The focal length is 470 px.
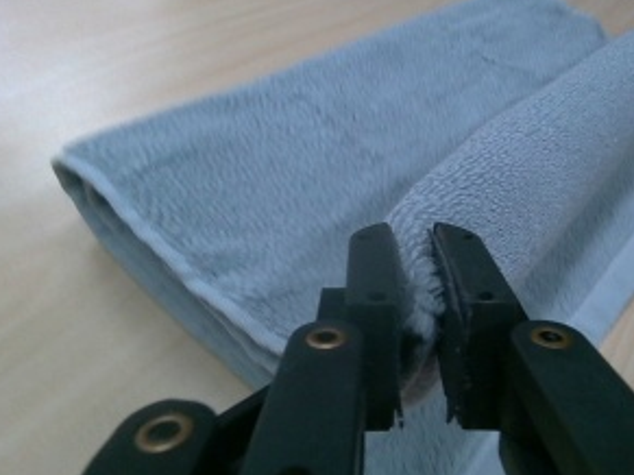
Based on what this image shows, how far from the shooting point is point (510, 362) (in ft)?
0.22

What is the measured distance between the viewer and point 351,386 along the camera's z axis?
0.201ft

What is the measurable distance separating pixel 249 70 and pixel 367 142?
106 millimetres

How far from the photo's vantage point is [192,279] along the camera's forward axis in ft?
0.56

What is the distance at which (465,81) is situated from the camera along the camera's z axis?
0.948ft

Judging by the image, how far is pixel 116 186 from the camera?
0.617 ft

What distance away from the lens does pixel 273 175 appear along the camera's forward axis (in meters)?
0.22

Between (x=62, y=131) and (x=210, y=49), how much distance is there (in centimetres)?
11.2

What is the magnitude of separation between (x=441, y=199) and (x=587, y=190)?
0.08 metres

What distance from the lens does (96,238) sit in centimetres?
20.5

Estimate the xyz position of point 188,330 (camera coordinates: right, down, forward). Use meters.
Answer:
(-0.047, 0.034, 0.180)

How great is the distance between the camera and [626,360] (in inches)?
7.26

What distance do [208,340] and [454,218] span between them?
0.10m

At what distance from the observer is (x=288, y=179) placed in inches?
8.59

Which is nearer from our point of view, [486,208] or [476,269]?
[476,269]

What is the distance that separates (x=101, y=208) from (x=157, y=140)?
39 mm

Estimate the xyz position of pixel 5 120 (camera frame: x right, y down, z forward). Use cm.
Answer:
(-15.4, -5.8, 25.1)

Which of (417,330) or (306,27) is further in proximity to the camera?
(306,27)

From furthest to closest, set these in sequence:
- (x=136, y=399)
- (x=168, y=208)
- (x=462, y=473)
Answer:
(x=168, y=208) → (x=136, y=399) → (x=462, y=473)

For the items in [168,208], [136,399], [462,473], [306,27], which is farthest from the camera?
[306,27]

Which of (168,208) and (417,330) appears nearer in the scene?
(417,330)

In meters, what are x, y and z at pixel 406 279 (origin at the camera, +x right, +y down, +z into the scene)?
(0.020, 0.009, 0.103)

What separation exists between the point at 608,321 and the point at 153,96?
260 mm
